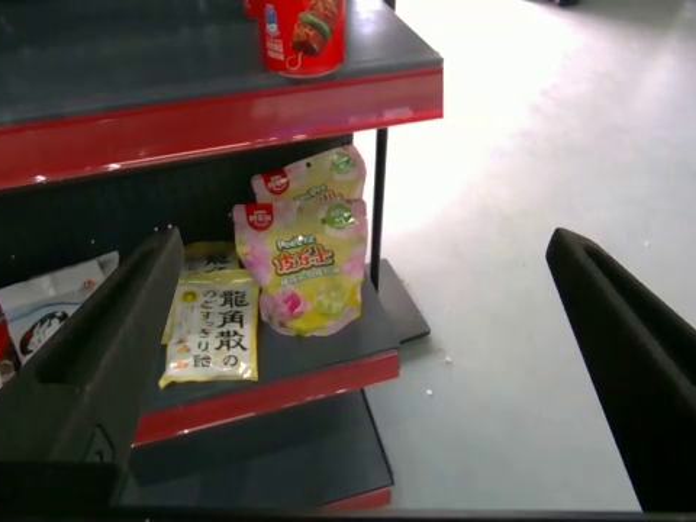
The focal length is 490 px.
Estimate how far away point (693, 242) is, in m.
1.715
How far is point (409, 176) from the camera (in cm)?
197.6
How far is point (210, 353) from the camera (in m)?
0.672
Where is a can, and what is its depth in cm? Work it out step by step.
Location: (303, 23)
Edges: (261, 38), (344, 38)
Size in pixels = 344 − 261 = 83 px
Physical size ≈ 6.0 cm
Distance from the camera = focal length × physical size ÷ size in pixels = 490 × 6.0 ÷ 83 = 35.4 cm
